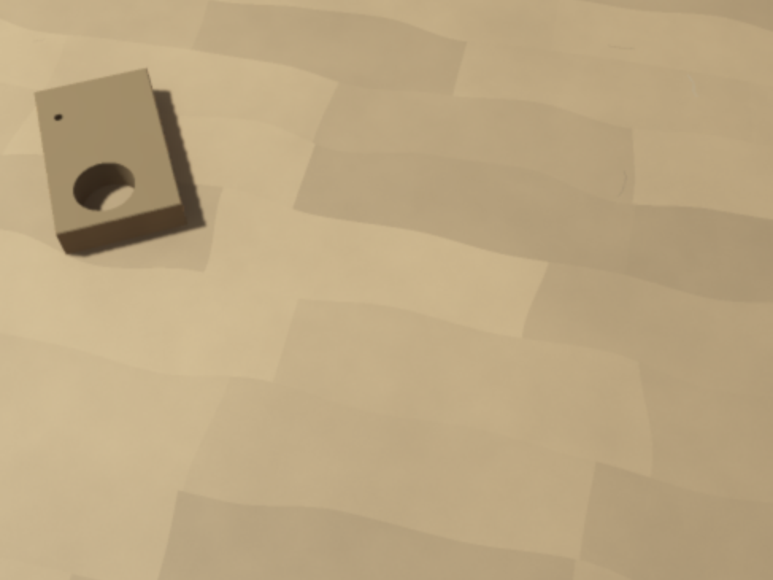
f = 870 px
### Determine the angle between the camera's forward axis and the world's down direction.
31 degrees.

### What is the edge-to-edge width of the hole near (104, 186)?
0.026 meters.

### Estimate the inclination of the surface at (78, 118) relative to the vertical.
90 degrees.

